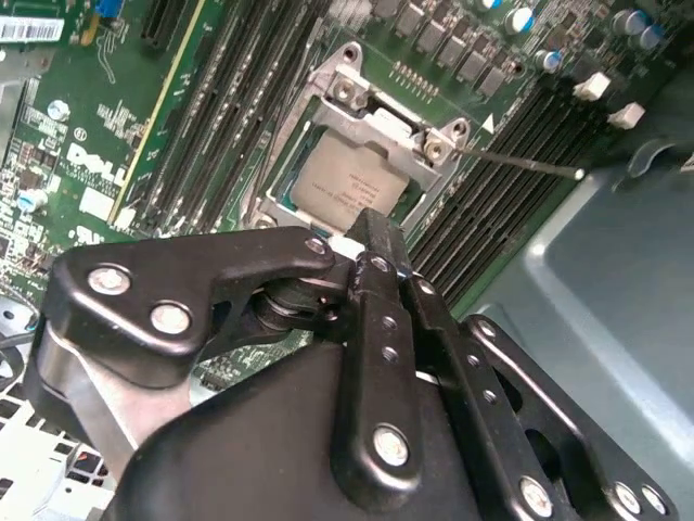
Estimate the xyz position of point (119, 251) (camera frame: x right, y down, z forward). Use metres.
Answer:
(-0.040, -0.001, 0.076)

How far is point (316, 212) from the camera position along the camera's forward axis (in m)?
0.197

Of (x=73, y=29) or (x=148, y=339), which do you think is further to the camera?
(x=73, y=29)

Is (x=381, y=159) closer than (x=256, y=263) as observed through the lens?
No

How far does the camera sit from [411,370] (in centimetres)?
8.1

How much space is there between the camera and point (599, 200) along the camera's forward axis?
0.630ft

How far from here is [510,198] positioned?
0.201m

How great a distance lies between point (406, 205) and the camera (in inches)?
7.94

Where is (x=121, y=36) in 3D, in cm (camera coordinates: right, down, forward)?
(-8.9, -8.8, 16.9)

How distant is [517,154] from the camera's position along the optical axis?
0.193 meters

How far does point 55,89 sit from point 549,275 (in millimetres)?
229

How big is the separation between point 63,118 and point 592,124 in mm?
226

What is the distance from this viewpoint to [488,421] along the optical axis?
3.01 inches

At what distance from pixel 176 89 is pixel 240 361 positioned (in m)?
0.150

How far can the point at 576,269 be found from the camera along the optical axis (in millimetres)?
184

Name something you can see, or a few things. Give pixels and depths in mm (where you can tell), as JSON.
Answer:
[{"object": "thin lever", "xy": [519, 161]}, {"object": "cpu", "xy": [344, 187], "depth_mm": 191}]

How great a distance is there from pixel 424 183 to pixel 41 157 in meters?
0.170

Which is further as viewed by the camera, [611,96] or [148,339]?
[611,96]
